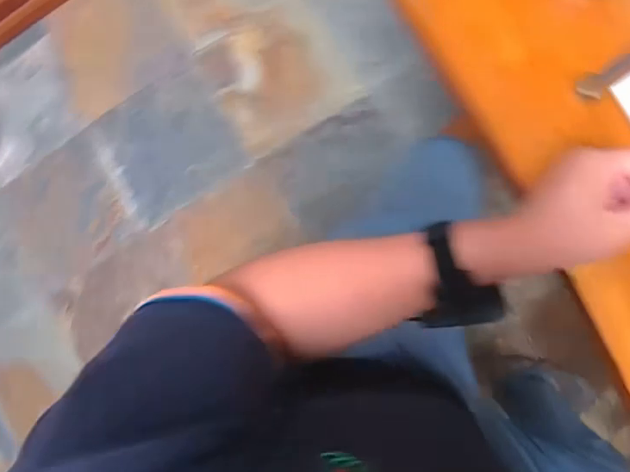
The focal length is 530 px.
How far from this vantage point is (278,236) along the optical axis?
114.2cm

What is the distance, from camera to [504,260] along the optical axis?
13.89 inches

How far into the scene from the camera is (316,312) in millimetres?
380

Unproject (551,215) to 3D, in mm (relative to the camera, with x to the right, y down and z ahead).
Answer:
(166, -11, 347)

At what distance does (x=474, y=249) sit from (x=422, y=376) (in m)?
0.211

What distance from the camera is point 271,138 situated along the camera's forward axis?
3.811ft

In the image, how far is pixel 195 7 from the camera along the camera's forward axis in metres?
1.150

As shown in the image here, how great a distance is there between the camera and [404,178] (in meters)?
0.897

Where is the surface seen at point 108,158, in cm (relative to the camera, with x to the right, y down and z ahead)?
(-48.3, -17.1, 116.8)

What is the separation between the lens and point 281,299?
377mm

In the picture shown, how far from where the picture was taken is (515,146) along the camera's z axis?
40.6 centimetres

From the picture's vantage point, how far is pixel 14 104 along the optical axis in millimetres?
1134

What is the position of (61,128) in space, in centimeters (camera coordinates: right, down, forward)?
(-60.9, -24.1, 115.1)

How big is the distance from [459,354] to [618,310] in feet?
0.740
